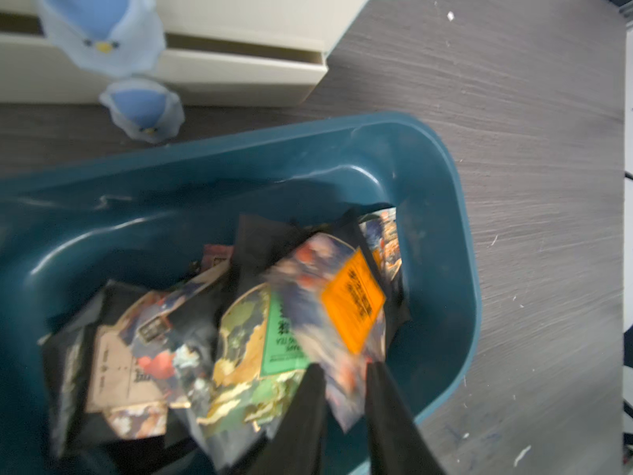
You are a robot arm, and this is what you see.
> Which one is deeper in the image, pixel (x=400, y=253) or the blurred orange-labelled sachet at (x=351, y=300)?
pixel (x=400, y=253)
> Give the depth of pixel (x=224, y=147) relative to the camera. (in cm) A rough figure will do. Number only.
11
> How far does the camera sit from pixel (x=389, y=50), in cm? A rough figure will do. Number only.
21
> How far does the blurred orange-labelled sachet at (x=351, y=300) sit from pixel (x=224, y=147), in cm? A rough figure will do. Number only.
9
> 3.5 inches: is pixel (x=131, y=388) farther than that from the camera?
Yes.
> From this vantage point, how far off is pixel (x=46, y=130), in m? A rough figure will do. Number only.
0.14
